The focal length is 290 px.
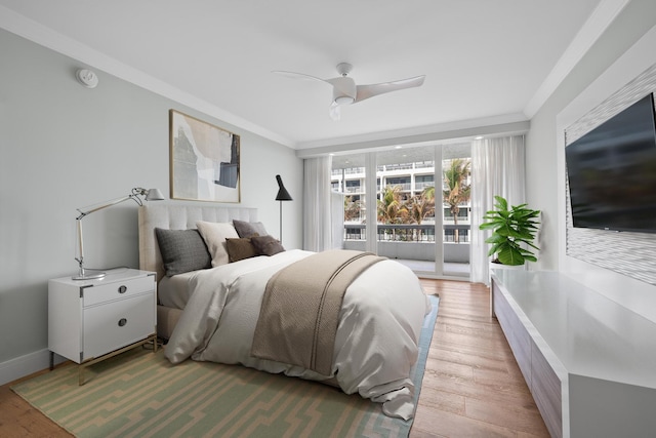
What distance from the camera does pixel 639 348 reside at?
1.23 meters

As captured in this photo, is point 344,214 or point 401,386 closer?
point 401,386

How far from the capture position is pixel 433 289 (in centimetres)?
415

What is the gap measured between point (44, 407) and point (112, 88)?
2.40 metres

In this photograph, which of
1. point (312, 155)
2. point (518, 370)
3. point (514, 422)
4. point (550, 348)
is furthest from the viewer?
point (312, 155)

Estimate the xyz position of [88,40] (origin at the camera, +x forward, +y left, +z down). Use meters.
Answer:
(2.25, 1.84, -1.37)

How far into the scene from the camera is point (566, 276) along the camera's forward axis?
2629mm

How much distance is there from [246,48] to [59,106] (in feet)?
4.85

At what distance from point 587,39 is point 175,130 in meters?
3.72

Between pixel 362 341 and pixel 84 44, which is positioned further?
pixel 84 44

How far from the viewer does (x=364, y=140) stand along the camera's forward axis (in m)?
4.96

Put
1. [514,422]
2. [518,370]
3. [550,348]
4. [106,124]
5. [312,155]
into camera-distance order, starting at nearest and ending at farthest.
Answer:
[550,348], [514,422], [518,370], [106,124], [312,155]

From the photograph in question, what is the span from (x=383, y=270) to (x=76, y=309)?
2192 millimetres

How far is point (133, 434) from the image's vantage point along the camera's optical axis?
4.64ft

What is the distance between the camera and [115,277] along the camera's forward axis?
217 cm

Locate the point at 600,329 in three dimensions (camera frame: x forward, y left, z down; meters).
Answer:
(1.42, -1.33, 0.54)

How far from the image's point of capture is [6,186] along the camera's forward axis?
1931 mm

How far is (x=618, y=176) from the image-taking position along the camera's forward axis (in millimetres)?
1707

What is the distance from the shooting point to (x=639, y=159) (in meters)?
1.53

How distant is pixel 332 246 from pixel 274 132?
2250 millimetres

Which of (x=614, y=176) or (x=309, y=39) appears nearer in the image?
(x=614, y=176)

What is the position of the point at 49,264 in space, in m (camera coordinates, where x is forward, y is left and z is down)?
(2.13, 2.04, 0.33)

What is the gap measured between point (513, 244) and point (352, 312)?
278cm
